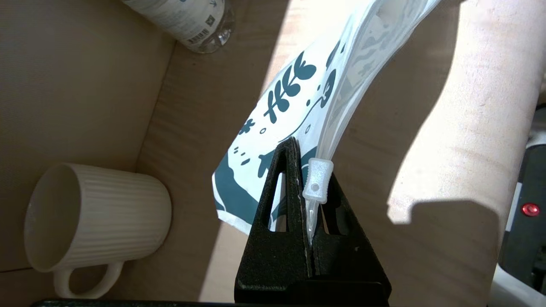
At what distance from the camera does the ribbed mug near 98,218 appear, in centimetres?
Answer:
Close to 22.4 centimetres.
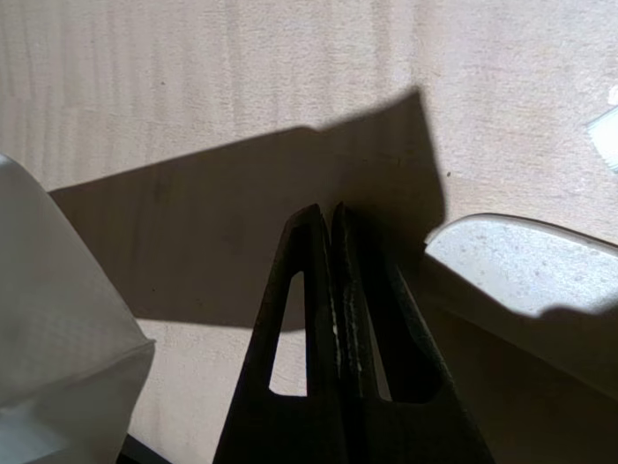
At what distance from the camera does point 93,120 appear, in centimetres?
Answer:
Close to 17.3 centimetres.
